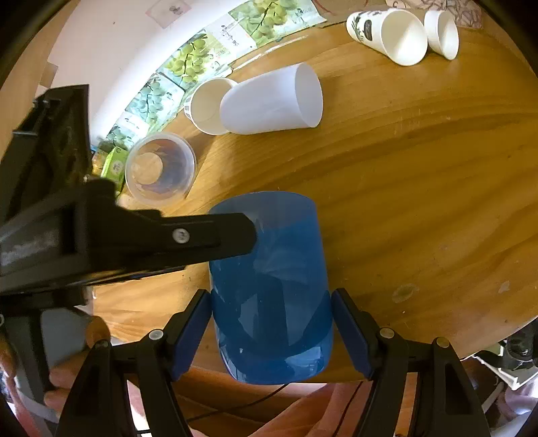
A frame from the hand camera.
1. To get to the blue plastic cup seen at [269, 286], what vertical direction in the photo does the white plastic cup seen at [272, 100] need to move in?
Down.
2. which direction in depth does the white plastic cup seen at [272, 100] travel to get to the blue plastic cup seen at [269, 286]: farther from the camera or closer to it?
Closer.
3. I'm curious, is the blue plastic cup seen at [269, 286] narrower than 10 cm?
Yep.
